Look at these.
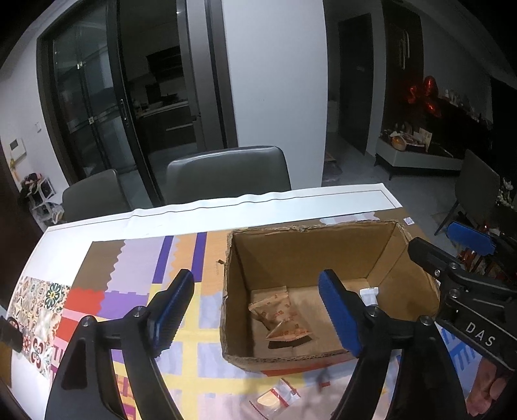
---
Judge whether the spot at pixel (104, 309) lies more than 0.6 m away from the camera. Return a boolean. false
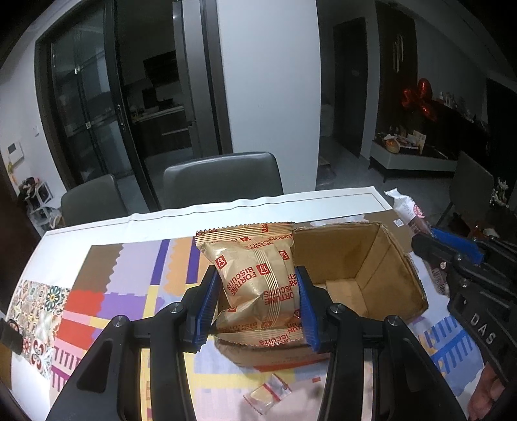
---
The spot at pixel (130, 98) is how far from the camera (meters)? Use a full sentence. Measured from the camera, the spot at pixel (130, 98) is 2.522 m away.
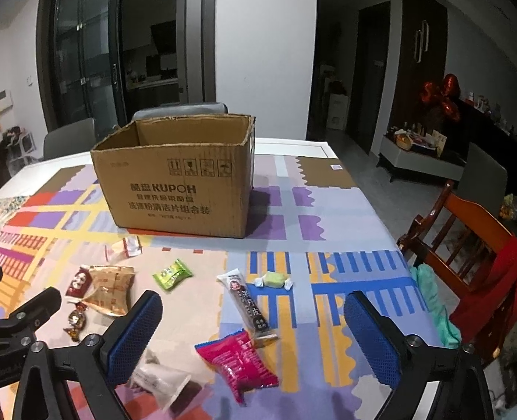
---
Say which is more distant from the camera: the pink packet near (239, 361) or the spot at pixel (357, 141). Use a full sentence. In this photo, of the pink packet near (239, 361) and the spot at pixel (357, 141), the more distant one is the spot at pixel (357, 141).
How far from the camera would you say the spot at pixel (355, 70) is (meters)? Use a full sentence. The camera is separated from the spot at pixel (355, 70) by 2.675 m.
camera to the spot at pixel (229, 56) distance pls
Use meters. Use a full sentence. Judging by eye, the spot at pixel (229, 56) is 1.137 m from the camera.
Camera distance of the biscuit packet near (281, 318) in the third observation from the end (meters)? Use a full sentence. Seen from the camera, the biscuit packet near (281, 318) in the third observation from the end lies at a depth of 0.244 m.
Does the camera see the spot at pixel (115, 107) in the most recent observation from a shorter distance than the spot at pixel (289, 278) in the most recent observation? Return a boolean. false
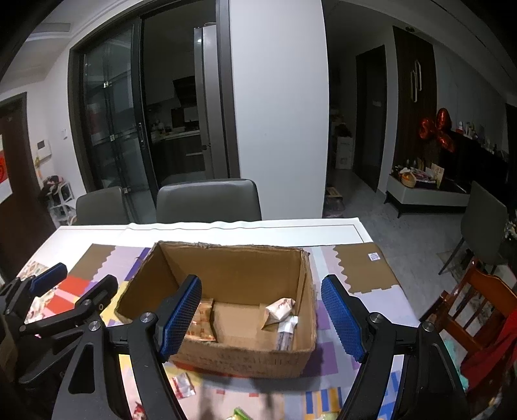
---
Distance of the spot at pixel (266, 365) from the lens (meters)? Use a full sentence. Looking through the camera, the spot at pixel (266, 365) is about 0.175 m away.
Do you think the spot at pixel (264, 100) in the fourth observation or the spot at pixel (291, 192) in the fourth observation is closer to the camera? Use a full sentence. For the spot at pixel (264, 100) in the fourth observation versus the spot at pixel (291, 192) in the fourth observation, closer to the camera is the spot at pixel (264, 100) in the fourth observation.
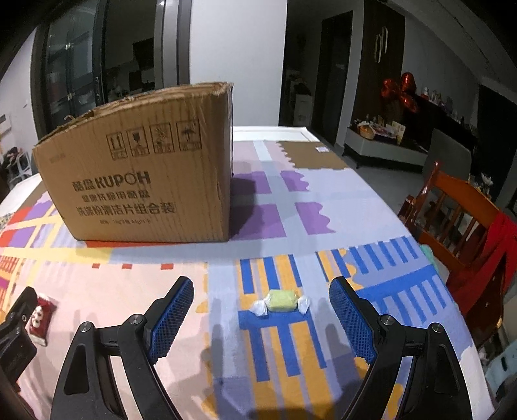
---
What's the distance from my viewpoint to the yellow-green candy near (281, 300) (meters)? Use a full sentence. The distance from the camera to the yellow-green candy near (281, 300) is 0.157 m.
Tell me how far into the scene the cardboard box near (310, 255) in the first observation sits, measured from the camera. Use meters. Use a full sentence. The cardboard box near (310, 255) in the first observation has a depth from the camera of 0.264 m.
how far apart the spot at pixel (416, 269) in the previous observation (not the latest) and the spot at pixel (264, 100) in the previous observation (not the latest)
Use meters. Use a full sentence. Measured in 3D, the distance from the spot at pixel (416, 269) in the previous observation (not the latest) to the spot at pixel (264, 100) in the previous observation (not the latest) is 1.708 m.
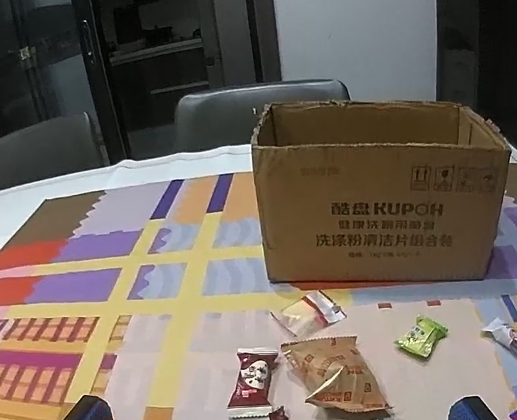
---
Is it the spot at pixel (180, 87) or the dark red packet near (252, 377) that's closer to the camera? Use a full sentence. Checking the spot at pixel (180, 87) against the dark red packet near (252, 377), the one with less depth is the dark red packet near (252, 377).
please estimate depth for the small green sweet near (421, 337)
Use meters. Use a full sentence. The image puts the small green sweet near (421, 337) at a depth of 0.312 m.
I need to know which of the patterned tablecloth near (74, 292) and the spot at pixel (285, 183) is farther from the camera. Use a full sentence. Seen from the camera, of the patterned tablecloth near (74, 292) and the spot at pixel (285, 183) the further one is the patterned tablecloth near (74, 292).
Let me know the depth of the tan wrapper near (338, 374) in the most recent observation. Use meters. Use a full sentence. The range from the camera to the tan wrapper near (338, 374) in the most recent observation is 0.261 m.
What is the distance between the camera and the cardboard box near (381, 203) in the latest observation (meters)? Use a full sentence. The cardboard box near (381, 203) in the latest observation has a depth from the camera of 0.351 m.
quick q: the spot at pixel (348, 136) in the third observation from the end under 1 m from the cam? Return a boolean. false
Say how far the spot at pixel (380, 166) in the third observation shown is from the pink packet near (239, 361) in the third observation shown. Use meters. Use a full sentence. The Euclidean distance from the spot at pixel (380, 166) in the third observation shown to the pink packet near (239, 361) in the third observation shown measures 2.702 m.
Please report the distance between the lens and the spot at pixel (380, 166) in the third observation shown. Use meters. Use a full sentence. The spot at pixel (380, 166) in the third observation shown appears at a camera distance of 2.357 m.
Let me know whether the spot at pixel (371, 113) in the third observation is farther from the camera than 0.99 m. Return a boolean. true
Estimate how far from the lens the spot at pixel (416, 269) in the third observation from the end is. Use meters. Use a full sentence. The distance between the camera and the spot at pixel (416, 269) in the third observation from the end comes out to 1.247 m.
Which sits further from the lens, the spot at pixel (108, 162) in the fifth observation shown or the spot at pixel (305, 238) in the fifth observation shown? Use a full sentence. Comparing the spot at pixel (305, 238) in the fifth observation shown with the spot at pixel (108, 162) in the fifth observation shown, the object at greater depth is the spot at pixel (305, 238) in the fifth observation shown.
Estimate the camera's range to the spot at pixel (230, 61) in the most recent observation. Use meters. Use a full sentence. The distance between the camera and the spot at pixel (230, 61) in the most recent observation comes out to 1.636 m.
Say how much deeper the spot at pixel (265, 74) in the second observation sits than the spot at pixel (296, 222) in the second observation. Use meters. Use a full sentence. The depth of the spot at pixel (265, 74) in the second observation minus the depth of the spot at pixel (296, 222) in the second observation comes out to 0.442 m.
